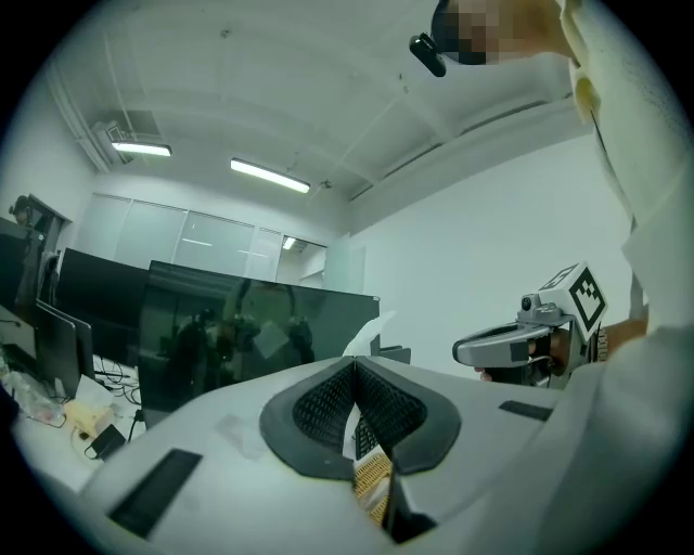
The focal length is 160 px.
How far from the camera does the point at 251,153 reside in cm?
215.4

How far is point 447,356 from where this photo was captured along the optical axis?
4.080 ft

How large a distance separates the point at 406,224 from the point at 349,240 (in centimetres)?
128.1

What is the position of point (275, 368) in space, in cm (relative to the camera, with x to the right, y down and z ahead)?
(-16.0, 19.9, 31.1)

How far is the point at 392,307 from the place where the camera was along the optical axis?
6.269 feet

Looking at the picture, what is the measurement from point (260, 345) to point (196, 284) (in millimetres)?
182

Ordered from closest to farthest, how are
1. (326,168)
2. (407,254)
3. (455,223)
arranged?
(455,223), (407,254), (326,168)

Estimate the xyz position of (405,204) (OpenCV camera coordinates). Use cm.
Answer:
(77.7, -101.5, 211.2)

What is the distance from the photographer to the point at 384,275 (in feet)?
6.974

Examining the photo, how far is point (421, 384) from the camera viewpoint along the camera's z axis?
0.062 m

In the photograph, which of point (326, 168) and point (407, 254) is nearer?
point (407, 254)

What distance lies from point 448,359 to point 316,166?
332.0cm

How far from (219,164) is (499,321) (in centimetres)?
424.8

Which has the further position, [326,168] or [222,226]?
[326,168]

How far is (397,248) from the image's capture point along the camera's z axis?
203.4cm

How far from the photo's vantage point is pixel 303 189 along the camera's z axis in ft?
7.305

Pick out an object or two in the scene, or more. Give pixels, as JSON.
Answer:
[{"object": "tissue", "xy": [367, 334]}, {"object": "box", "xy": [372, 483]}]

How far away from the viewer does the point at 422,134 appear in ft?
5.878
